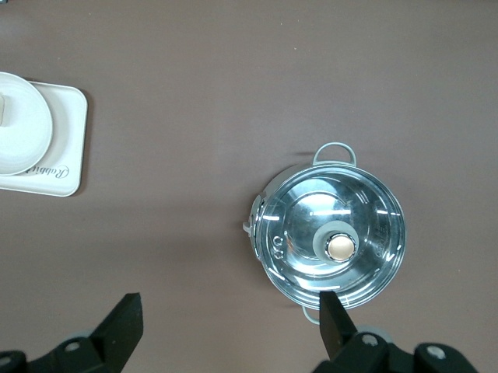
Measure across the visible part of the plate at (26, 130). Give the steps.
Actual size ≈ 17.4 cm
Edge pixels: (26, 81), (26, 169)
Size in pixels = 169 - 81 = 88 px
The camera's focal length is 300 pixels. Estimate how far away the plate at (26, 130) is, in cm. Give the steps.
Depth = focal length * actual size / size in pixels = 300 * 17.4 / 88 = 59.3 cm
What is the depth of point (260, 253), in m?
0.494
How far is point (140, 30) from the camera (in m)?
0.586
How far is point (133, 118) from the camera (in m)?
0.599
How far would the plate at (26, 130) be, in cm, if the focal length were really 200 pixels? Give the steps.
Depth = focal length * actual size / size in pixels = 200 * 17.4 / 88 = 39.5 cm
